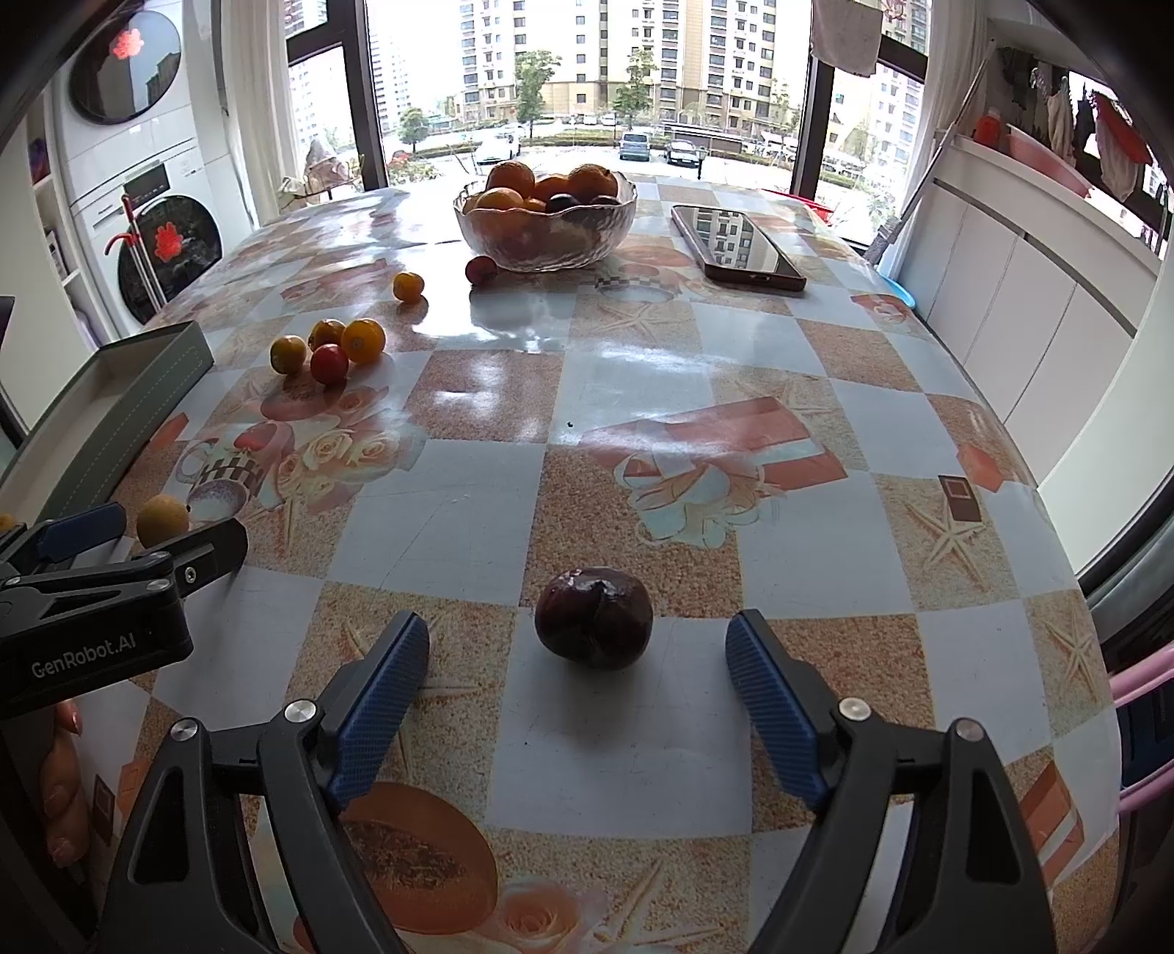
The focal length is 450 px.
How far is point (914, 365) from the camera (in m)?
0.206
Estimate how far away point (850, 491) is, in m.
0.151
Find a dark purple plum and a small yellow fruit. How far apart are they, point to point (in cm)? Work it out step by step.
Dark purple plum: pixel (595, 618), depth: about 10.1 cm
Small yellow fruit: pixel (408, 286), depth: about 23.6 cm
Gap in the image plane: about 18.8 cm
Depth gap = 23.6 - 10.1 = 13.5 cm
Total distance = sqrt(gap in the image plane^2 + depth gap^2) = sqrt(18.8^2 + 13.5^2) = 23.1 cm
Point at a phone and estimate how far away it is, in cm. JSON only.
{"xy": [734, 246], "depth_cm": 28.3}
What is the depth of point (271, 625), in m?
0.119
